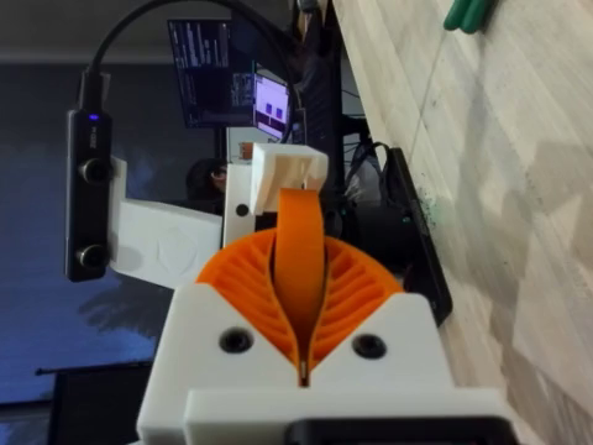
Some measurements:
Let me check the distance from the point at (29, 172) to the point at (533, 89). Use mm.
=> 2436
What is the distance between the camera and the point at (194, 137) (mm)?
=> 2592
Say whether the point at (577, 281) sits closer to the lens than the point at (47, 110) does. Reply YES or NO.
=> YES
